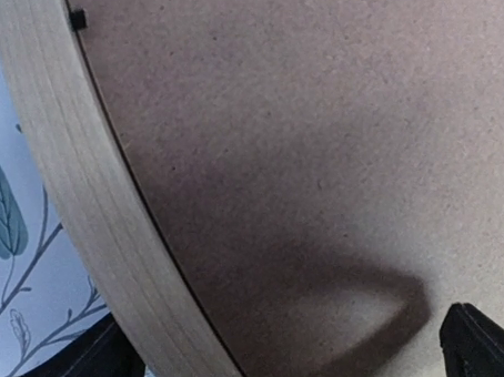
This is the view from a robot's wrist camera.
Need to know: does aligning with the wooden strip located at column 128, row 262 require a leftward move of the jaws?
Yep
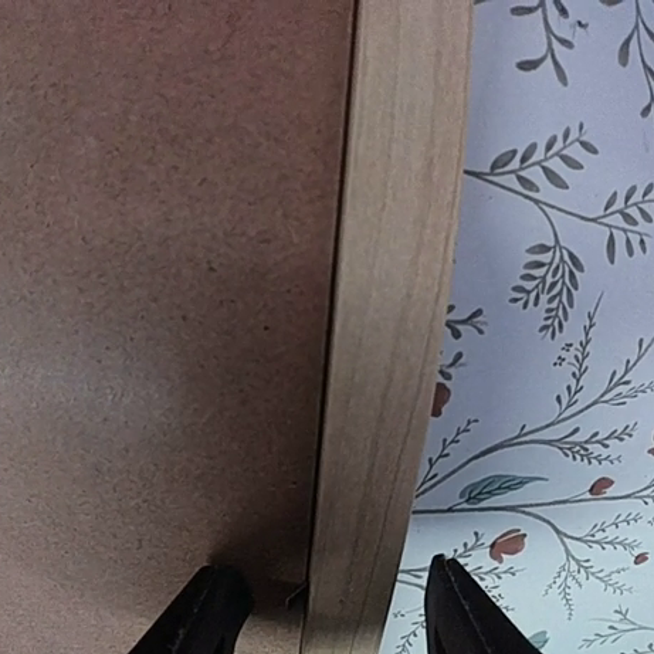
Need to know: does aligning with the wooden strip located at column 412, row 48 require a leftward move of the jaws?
Nope
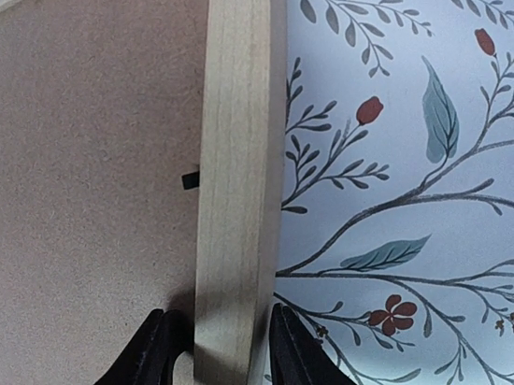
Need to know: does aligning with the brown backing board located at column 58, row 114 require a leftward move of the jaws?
Yep
